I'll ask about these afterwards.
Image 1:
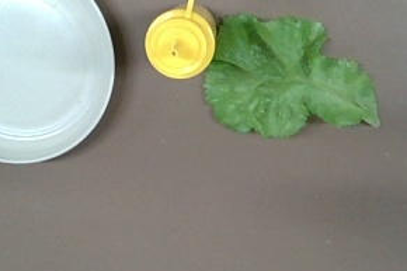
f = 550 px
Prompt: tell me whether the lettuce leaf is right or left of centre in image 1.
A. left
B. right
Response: B. right

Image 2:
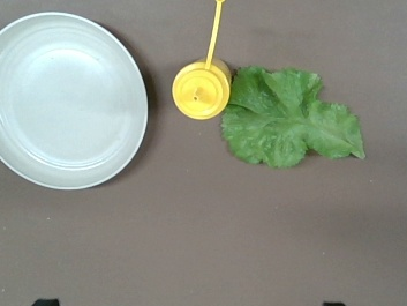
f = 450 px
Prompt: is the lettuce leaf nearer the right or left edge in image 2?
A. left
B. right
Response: B. right

